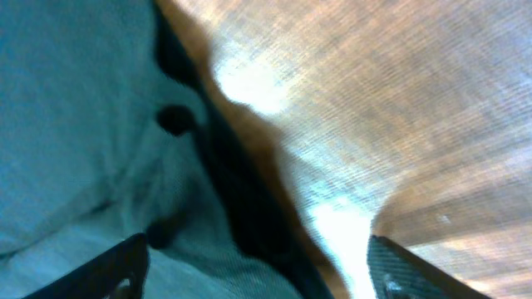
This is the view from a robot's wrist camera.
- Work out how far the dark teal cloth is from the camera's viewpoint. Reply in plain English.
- Maybe 0.125 m.
